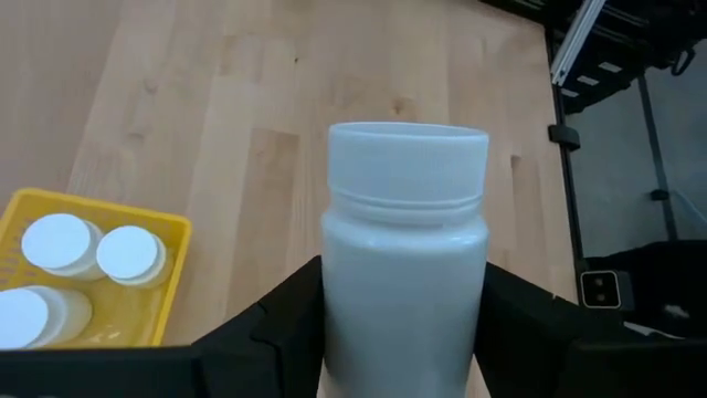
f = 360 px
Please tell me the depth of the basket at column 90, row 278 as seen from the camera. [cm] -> About 26.9 cm
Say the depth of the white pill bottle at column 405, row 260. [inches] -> About 2.8 in
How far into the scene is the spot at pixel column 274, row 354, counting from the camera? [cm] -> About 5.7 cm
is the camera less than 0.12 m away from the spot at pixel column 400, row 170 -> Yes
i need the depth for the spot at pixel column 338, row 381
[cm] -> About 8.8 cm
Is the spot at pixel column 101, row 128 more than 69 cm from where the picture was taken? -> No
